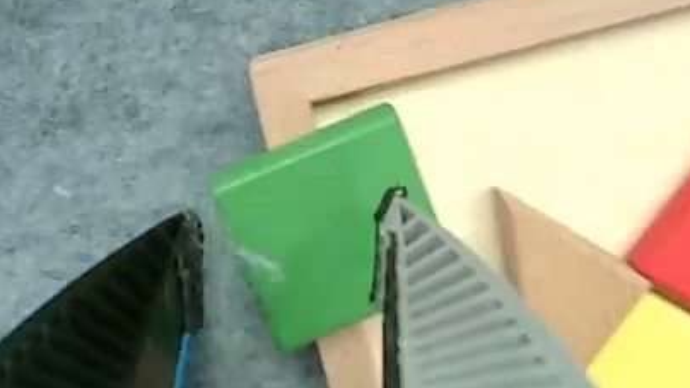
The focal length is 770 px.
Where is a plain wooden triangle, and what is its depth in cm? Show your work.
Position in the image: (576, 288)
Endpoints: (498, 227), (617, 325)
Size in the image = √((617 - 498)² + (325 - 227)²) = 154 px
Actual size ≈ 2.8 cm
Distance from the camera = focal length · actual size / size in the image = 770 · 2.8 / 154 = 14.0 cm
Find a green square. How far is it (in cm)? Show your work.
Position in the image: (299, 202)
Endpoints: (244, 264), (424, 190)
Size in the image = √((424 - 244)² + (264 - 190)²) = 195 px
Actual size ≈ 3.3 cm
Distance from the camera = focal length · actual size / size in the image = 770 · 3.3 / 195 = 13.0 cm
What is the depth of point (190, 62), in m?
0.147
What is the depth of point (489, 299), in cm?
9.4
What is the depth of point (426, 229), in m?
0.111
